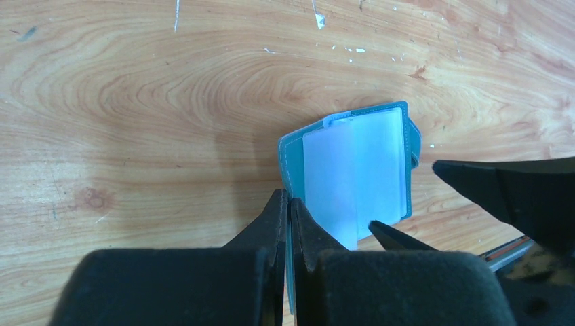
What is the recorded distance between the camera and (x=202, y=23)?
15.8cm

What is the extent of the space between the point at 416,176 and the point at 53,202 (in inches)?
10.54

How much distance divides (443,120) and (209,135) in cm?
23.7

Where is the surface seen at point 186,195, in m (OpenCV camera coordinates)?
(-0.059, 0.016, 0.163)

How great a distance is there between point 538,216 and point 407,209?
96 mm

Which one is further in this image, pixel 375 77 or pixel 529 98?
pixel 529 98

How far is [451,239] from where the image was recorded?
32.2cm

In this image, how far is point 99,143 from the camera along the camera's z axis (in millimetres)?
138

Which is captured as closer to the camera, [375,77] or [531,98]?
[375,77]

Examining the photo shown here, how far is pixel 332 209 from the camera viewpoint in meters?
0.176

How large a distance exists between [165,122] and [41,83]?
0.052 metres

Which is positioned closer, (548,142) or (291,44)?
(291,44)

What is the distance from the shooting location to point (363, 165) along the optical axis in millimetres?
219

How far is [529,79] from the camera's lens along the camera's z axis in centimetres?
39.3

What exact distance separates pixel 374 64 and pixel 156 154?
174 millimetres

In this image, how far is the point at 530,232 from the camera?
184mm

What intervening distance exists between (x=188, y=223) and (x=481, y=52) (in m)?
0.346

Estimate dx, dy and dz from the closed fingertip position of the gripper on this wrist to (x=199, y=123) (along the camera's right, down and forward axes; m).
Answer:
(-0.051, -0.042, 0.013)

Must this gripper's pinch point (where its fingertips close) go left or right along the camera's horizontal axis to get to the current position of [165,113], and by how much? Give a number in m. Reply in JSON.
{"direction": "left", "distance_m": 0.066}

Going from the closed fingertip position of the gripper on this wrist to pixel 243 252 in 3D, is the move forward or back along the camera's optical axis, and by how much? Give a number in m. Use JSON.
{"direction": "back", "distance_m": 0.114}

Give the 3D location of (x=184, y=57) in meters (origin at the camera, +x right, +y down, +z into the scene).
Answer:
(-0.058, -0.058, 0.155)

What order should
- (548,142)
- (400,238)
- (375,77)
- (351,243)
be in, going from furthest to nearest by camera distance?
(548,142)
(375,77)
(351,243)
(400,238)

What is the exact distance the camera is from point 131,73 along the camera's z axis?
14.2 cm

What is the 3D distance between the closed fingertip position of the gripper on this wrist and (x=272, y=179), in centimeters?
4.5

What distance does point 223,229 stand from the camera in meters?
0.177

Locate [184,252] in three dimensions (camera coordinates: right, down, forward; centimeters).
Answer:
(-1.3, 1.0, 3.4)

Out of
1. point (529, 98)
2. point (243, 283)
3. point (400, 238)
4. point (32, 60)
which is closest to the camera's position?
point (243, 283)
